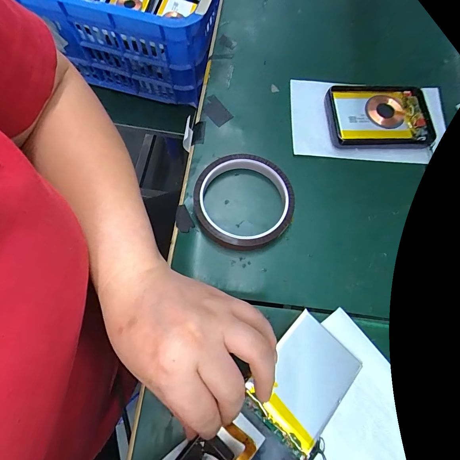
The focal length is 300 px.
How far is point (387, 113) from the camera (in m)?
0.31
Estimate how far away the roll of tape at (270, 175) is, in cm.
28.0
